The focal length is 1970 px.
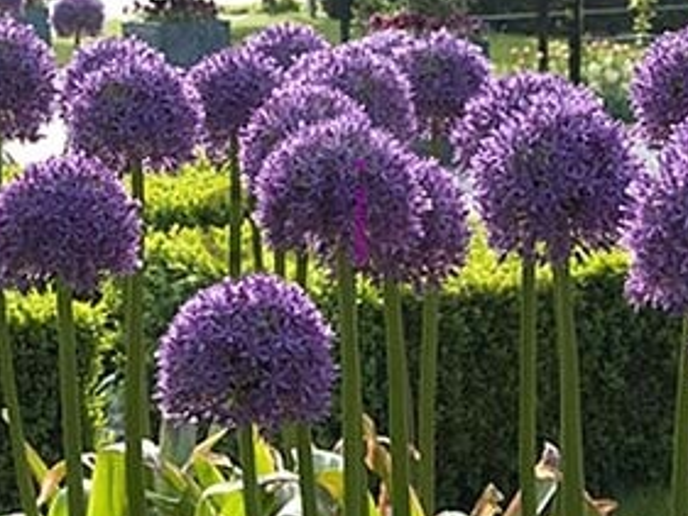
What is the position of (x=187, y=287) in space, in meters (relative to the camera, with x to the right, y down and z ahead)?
(-0.48, 0.09, 6.05)

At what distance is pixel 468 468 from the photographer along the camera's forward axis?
21.2 feet

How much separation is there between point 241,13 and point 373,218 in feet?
91.2

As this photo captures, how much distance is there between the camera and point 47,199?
8.31 ft

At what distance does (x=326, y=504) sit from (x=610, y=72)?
1436cm

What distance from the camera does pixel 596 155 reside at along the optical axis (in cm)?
239

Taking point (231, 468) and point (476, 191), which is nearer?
point (476, 191)

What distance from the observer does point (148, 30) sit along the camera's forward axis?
1854cm

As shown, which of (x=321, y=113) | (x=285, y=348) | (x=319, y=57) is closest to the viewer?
(x=285, y=348)

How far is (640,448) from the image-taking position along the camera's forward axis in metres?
6.75

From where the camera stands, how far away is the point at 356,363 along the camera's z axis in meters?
2.41

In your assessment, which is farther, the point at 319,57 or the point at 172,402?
the point at 319,57

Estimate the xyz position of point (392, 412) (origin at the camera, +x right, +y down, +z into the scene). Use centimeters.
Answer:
(6, 19, 242)

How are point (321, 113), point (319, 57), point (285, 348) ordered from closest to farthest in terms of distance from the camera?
point (285, 348), point (321, 113), point (319, 57)

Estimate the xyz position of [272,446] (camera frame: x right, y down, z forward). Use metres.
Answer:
(-0.15, 0.40, 4.19)

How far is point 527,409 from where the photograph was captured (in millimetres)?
2510

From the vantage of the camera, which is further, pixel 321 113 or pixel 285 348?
pixel 321 113

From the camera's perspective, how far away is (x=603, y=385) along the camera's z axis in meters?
6.58

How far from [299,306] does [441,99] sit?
4.02 ft

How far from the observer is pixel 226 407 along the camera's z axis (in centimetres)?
233

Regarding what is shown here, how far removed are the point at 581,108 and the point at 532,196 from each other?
6.7 inches

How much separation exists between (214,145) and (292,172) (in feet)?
3.68

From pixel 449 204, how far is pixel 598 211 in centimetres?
25
